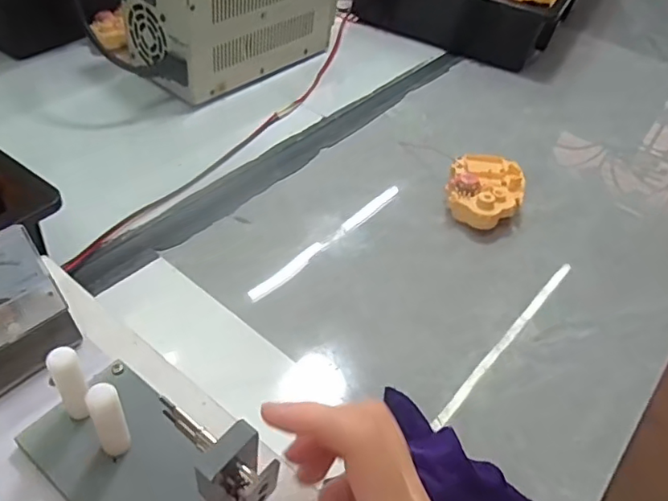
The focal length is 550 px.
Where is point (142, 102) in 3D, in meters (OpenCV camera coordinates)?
(-0.236, -0.182, 0.663)

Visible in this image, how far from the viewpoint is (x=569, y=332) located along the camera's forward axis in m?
0.48

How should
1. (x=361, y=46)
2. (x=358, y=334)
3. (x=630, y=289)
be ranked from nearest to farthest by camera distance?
(x=358, y=334), (x=630, y=289), (x=361, y=46)

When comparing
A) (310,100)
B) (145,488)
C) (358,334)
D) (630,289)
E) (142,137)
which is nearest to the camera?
(145,488)

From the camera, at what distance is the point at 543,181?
24.79 inches

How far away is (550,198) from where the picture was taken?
60.6cm

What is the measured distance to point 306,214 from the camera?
0.55 meters

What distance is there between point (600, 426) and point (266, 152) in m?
0.41

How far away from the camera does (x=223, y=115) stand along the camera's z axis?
0.65 meters

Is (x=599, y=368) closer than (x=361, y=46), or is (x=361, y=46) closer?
(x=599, y=368)

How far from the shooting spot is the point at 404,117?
0.70 meters

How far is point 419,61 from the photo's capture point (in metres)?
0.80

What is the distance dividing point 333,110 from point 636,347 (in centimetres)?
41.9

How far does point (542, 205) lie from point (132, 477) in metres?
0.48

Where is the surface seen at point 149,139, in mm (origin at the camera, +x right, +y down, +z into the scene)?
(-212, -127, 617)

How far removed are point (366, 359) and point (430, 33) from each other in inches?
22.83

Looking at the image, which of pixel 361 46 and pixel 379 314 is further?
pixel 361 46

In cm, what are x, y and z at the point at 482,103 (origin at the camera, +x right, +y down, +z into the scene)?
(19.6, -19.5, 76.1)

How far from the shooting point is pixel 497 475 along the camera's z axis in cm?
34.7

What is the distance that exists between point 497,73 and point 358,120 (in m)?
0.26

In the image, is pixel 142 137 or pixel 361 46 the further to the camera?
pixel 361 46

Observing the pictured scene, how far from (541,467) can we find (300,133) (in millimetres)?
430

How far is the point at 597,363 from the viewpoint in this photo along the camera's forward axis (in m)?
0.47
